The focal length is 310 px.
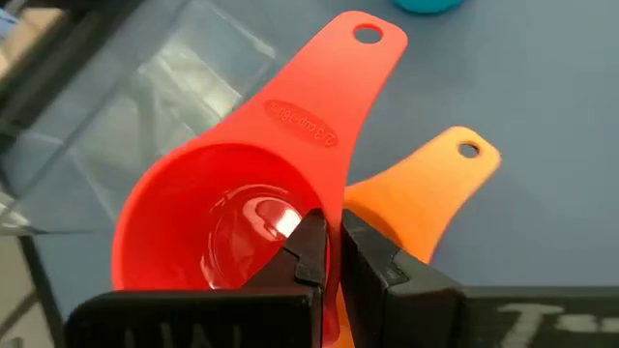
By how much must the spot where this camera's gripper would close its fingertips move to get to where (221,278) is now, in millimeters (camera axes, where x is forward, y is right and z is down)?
(14, -44, 22)

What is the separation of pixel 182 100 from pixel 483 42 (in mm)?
237

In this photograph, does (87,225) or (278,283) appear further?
(87,225)

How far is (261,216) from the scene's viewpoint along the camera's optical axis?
12.9 centimetres

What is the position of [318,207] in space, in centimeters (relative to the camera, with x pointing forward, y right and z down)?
(10.5, 0.4, 1.1)

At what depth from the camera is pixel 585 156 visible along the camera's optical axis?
0.169 metres

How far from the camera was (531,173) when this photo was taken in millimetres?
175

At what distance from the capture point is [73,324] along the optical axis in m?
0.035

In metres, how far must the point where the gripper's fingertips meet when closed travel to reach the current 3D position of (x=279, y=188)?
0.030

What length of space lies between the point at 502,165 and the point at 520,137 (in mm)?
20

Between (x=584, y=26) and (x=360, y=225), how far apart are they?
0.205 m

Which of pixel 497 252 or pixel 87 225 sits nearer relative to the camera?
pixel 497 252

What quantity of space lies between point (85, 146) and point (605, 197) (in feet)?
1.305

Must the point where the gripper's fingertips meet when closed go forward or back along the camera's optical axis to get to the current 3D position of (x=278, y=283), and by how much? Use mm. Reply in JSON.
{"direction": "back", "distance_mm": 49}

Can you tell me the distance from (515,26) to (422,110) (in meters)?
0.078

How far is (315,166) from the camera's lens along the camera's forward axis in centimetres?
10.3

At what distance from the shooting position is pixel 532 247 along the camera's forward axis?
0.166 metres

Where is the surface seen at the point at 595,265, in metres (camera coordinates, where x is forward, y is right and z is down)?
(0.156, 0.144, 0.045)

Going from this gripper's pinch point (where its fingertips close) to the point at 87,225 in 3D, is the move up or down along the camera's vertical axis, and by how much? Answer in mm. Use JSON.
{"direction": "down", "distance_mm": 26}

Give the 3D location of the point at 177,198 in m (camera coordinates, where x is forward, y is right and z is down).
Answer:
(0.115, -0.047, 0.009)

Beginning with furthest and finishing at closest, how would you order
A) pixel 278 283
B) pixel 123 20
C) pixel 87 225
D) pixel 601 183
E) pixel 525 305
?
pixel 123 20 > pixel 87 225 > pixel 601 183 > pixel 278 283 > pixel 525 305

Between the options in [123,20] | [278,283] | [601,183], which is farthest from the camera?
[123,20]

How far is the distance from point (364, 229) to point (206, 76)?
0.236m

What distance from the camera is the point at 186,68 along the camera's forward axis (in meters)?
0.286

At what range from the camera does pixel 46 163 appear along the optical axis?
1.037ft

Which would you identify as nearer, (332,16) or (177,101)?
(332,16)

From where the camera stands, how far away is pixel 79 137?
0.310 m
